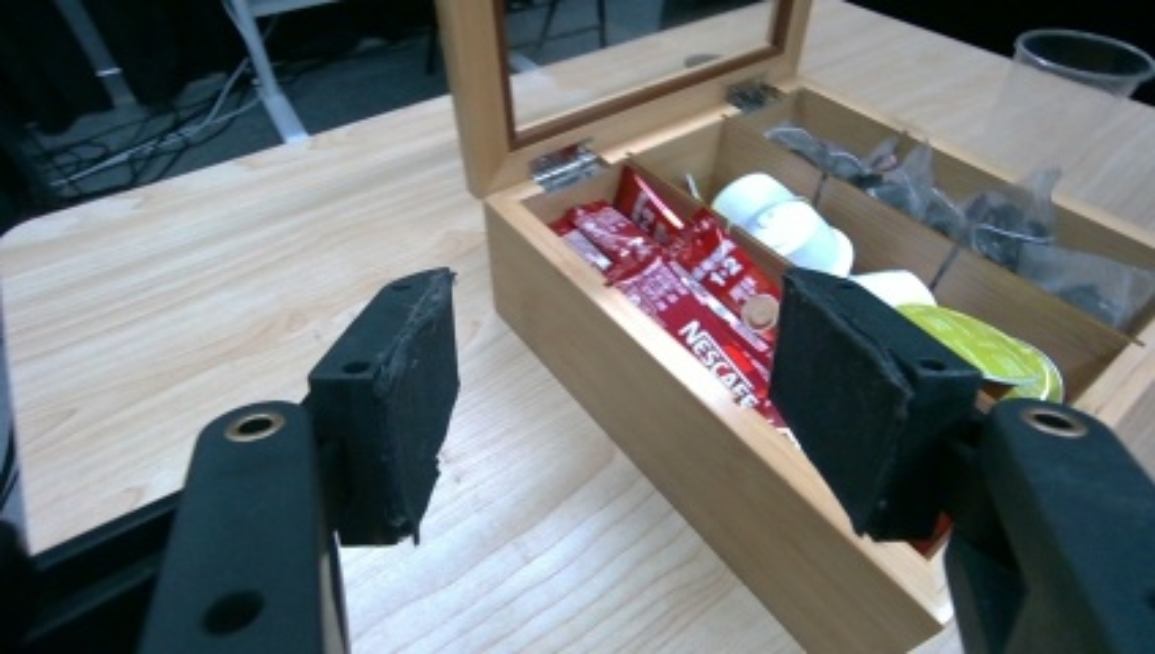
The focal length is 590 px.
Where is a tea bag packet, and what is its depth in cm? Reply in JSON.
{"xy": [1009, 211], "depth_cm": 26.8}
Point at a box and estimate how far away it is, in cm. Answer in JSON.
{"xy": [851, 592], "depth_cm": 17.3}
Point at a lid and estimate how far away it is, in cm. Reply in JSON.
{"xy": [576, 72], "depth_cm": 31.5}
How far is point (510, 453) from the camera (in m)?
0.263
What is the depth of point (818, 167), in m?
0.300
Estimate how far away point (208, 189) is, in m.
0.397
